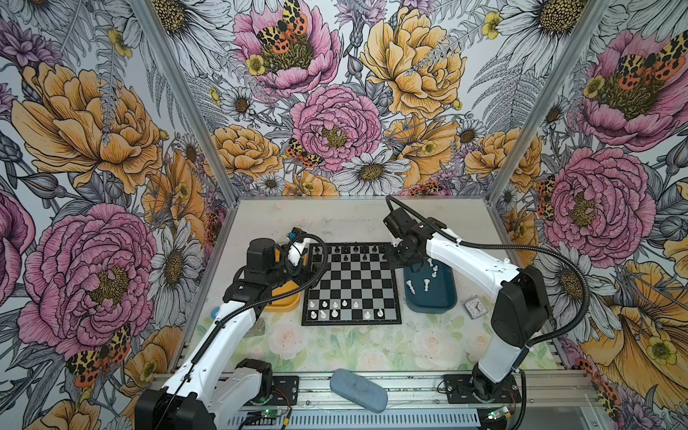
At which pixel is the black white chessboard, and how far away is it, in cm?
(358, 286), 94.0 cm
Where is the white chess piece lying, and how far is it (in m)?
(408, 281), 0.953 m
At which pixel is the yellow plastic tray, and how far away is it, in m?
(288, 304), 0.855 m
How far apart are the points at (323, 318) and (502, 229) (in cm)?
86.3
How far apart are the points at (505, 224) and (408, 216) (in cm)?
71.6
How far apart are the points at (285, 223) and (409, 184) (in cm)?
57.1
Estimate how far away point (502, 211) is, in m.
1.22
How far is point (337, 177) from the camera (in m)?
1.19
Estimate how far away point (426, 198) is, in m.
1.30
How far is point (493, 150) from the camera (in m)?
1.09
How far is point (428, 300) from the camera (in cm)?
93.6
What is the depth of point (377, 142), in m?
1.06
